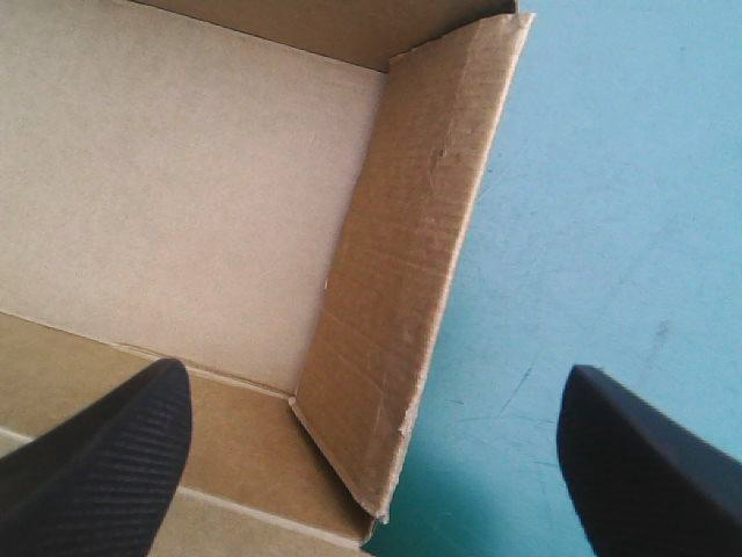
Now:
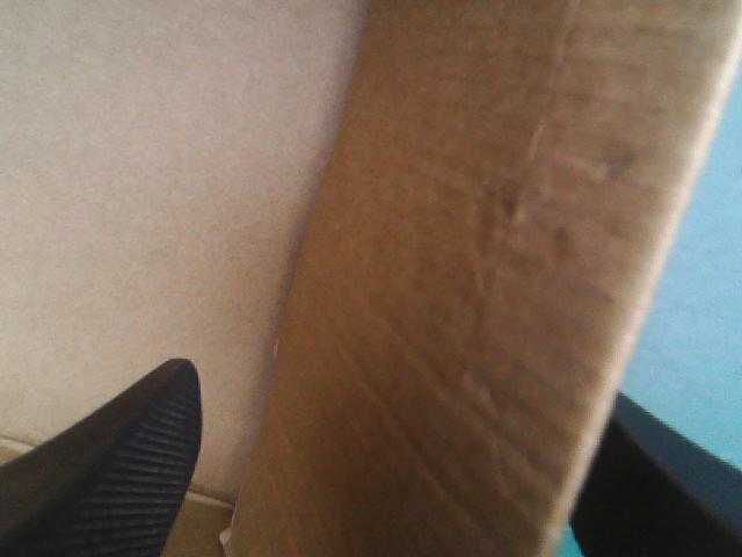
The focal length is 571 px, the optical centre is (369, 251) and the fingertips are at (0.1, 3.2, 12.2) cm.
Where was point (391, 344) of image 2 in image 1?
[396, 229]
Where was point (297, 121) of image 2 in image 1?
[340, 161]
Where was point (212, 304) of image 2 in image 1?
[286, 268]
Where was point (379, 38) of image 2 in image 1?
[386, 110]
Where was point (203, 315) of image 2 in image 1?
[280, 273]
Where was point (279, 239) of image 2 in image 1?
[328, 227]
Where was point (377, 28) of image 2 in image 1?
[385, 106]
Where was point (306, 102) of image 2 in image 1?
[345, 150]
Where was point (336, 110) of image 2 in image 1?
[361, 154]
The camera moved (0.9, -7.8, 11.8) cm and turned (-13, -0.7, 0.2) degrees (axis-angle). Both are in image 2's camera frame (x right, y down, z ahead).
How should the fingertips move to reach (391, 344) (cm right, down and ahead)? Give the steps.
Same point in image 1: (396, 229)
Lens distortion: small
Without the rotation = (396, 229) rotated by (13, 0.7, -0.2) degrees = (404, 96)
Parallax in y = 96 - 344 = -248 px
Pixels from centre = 96 - 251 = -155 px
Depth = (focal length × move down - pixels from centre × move ahead) / parallax = (571 × (-7.8) - (-155) × 11.8) / (-248) = (-4453.8 - (-1829)) / (-248) = -2624.8 / (-248) = 10.6 cm
Right of the camera = (x - centre x) × depth / focal length = (391 - 369) × 10.6 / 571 = 0.4 cm
Down from the camera = (y - centre y) × depth / focal length = (344 - 251) × 10.6 / 571 = 1.7 cm
Offset = (right, down, depth) - fingertips = (0.4, 1.7, 10.6) - (0.1, 3.2, 12.2) = (0.3, -1.5, -1.6) cm
If I closed now, would that point be between the fingertips? no
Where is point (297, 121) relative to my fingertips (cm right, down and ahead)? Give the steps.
Same point in image 1: (340, 161)
Lens distortion: small
Without the rotation = (340, 161) rotated by (13, 0.7, -0.2) degrees = (345, 21)
Parallax in y = 21 - 121 = -100 px
Pixels from centre = 21 - 251 = -230 px
Depth = (focal length × move down - pixels from centre × move ahead) / parallax = (571 × (-7.8) - (-230) × 11.8) / (-100) = (-4453.8 - (-2714)) / (-100) = -1739.8 / (-100) = 17.4 cm
Right of the camera = (x - centre x) × depth / focal length = (297 - 369) × 17.4 / 571 = -2.2 cm
Down from the camera = (y - centre y) × depth / focal length = (121 - 251) × 17.4 / 571 = -4.0 cm
Offset = (right, down, depth) - fingertips = (-2.2, -4.0, 17.4) - (0.1, 3.2, 12.2) = (-2.3, -7.2, 5.2) cm
If I closed now, would that point be between the fingertips? no
